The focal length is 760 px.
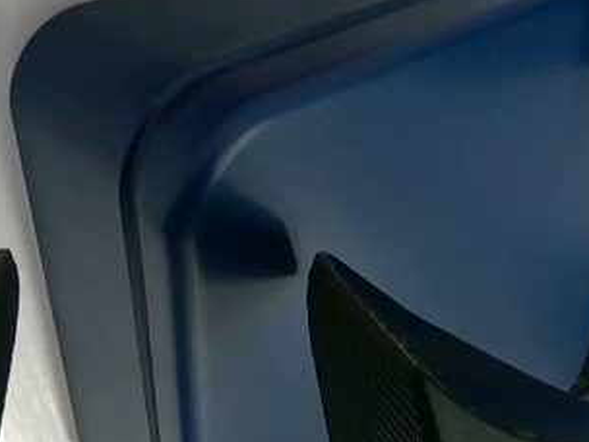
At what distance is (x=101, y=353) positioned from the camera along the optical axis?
0.608 ft

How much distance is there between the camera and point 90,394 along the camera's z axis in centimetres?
20.7

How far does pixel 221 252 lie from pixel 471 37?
72mm

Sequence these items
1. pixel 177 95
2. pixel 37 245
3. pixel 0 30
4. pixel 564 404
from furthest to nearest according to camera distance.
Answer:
pixel 37 245 → pixel 0 30 → pixel 177 95 → pixel 564 404

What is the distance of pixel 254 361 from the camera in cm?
16.6

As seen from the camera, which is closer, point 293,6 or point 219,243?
point 219,243

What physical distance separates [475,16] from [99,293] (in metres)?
0.102

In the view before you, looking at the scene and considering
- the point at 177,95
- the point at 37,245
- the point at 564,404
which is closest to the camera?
the point at 564,404

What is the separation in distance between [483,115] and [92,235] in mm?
94

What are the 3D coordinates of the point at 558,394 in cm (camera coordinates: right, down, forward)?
(2.7, 1.8, 8.6)

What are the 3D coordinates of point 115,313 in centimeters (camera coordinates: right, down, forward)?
(-4.0, 2.1, 16.7)

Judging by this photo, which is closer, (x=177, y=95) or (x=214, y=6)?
(x=177, y=95)

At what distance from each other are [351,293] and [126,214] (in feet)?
0.156

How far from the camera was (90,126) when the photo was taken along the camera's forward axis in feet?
0.477

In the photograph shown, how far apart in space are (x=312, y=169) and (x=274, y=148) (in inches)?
0.49

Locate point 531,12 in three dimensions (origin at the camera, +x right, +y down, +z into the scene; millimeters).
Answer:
(53, -47, 178)

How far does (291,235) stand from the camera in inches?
6.08

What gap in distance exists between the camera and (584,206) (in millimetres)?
245

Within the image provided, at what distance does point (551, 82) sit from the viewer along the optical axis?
197 millimetres

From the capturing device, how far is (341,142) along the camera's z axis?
15.2cm

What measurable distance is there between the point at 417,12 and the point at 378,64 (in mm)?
23

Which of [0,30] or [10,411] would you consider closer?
[0,30]

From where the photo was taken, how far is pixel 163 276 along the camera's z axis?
0.463 ft
